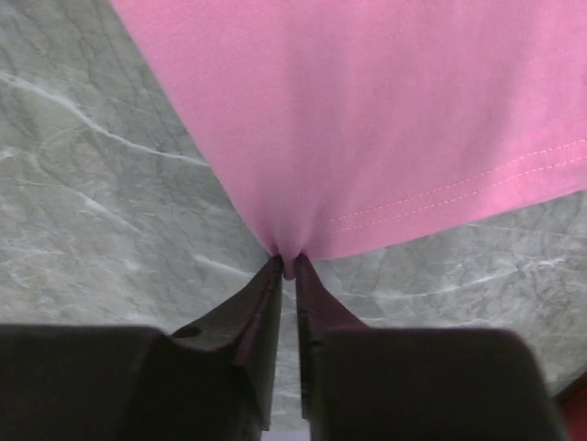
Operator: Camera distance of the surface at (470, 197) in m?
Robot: ~0.132 meters
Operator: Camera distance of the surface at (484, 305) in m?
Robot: ~0.178 meters
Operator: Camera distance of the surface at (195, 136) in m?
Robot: ~0.111 meters
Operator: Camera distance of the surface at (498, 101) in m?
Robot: ~0.108 meters
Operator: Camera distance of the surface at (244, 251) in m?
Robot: ~0.144 meters
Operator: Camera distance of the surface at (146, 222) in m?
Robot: ~0.132 meters
